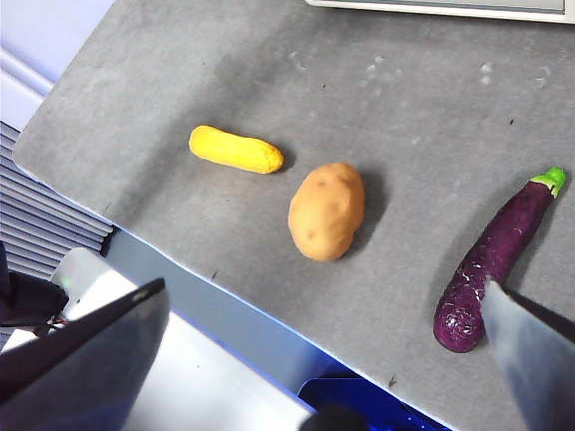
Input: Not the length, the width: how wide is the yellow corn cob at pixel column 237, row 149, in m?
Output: 0.035 meters
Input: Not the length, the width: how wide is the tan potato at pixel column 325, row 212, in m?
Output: 0.064 meters
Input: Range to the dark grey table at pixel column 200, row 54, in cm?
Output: 65.3 centimeters
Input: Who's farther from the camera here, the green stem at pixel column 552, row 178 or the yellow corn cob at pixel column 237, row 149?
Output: the yellow corn cob
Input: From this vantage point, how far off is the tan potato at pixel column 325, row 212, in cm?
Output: 38.4 centimeters
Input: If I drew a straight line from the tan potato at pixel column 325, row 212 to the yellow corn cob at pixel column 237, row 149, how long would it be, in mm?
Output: 160 millimeters
